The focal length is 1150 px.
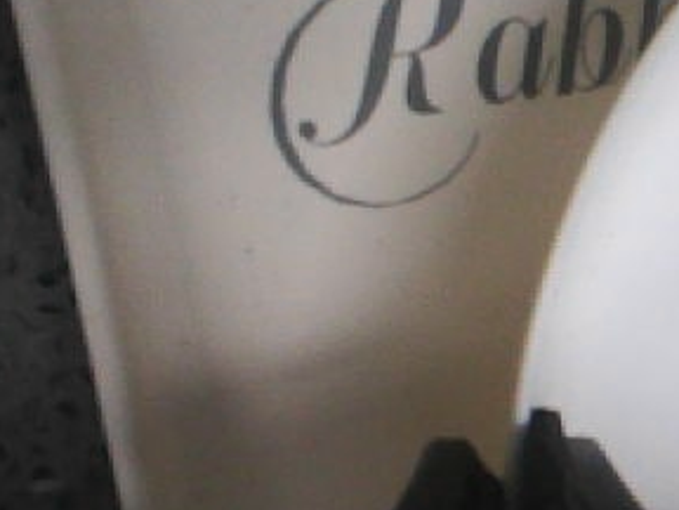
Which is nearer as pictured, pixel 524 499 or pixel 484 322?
pixel 524 499

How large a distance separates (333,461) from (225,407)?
0.050 ft

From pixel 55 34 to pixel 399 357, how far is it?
0.186 feet

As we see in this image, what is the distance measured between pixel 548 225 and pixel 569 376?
0.86 inches

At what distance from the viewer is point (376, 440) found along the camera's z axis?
149 millimetres

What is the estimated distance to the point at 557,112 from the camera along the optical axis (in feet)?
0.53

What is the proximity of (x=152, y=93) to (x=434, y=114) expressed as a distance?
37 mm

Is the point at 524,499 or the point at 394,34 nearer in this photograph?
the point at 524,499

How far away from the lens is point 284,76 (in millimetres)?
153

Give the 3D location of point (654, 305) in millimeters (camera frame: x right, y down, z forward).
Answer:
(43, 7, 155)

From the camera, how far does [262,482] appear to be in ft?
0.47

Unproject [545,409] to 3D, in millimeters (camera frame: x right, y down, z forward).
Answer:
(23, 18, 131)

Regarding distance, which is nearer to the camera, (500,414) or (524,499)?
(524,499)

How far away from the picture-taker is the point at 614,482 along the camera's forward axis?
0.11 m

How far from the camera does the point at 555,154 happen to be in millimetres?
161

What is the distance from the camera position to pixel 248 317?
0.15 metres

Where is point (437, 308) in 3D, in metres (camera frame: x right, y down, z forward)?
(0.013, 0.007, 0.153)

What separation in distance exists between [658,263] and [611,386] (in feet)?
0.06

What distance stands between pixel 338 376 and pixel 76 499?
3.4cm

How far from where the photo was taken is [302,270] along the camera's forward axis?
0.492 ft

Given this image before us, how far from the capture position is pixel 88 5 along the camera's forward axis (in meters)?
0.15
